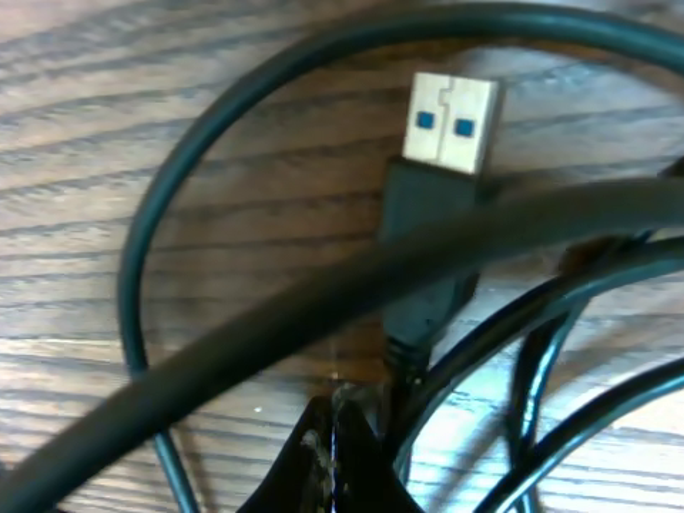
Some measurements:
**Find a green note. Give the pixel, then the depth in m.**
not found

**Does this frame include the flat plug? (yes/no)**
yes

